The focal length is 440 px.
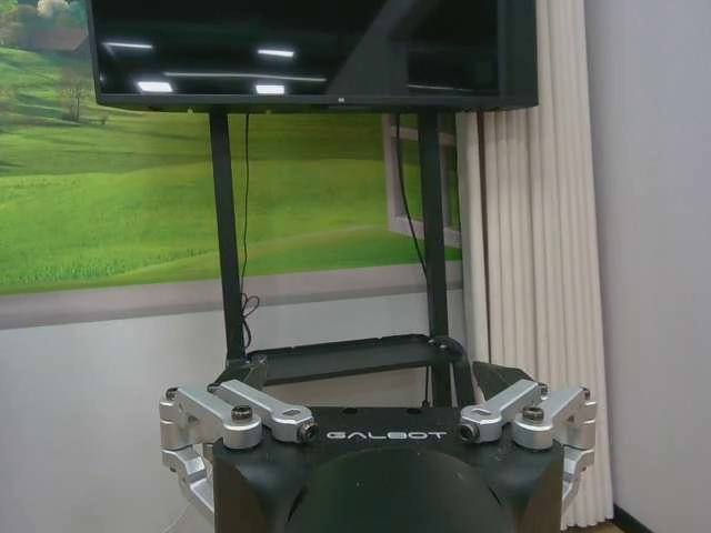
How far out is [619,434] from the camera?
3.880 feet

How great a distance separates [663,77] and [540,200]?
1.205 feet

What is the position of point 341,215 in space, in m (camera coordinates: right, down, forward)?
(-0.024, -0.148, 1.184)

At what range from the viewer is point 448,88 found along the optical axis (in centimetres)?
97.5

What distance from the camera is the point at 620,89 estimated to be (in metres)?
1.081

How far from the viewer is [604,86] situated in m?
1.124

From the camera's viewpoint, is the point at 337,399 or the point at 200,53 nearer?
the point at 200,53

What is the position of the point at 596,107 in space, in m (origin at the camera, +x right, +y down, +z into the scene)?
(0.661, -0.441, 1.157)

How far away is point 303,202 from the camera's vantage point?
116.4 cm

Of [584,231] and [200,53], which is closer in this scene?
[200,53]

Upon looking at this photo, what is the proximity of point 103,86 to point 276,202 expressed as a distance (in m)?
0.464

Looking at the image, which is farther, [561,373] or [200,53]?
[561,373]

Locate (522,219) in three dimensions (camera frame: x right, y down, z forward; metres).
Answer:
(0.447, -0.133, 1.124)

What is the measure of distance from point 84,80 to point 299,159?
0.552 m

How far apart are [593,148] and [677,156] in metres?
0.241

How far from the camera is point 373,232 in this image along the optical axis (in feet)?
3.943

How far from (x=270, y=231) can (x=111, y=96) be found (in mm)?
472

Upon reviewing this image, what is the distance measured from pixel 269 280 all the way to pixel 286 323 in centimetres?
12.6

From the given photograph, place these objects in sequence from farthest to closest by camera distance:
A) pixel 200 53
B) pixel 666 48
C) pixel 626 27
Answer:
pixel 626 27
pixel 666 48
pixel 200 53

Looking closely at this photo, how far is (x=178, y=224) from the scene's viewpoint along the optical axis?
1.113 meters

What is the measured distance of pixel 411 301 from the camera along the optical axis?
4.054 ft

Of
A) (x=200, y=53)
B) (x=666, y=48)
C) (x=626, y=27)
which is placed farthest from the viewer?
(x=626, y=27)

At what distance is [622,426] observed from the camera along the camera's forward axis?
117.2cm
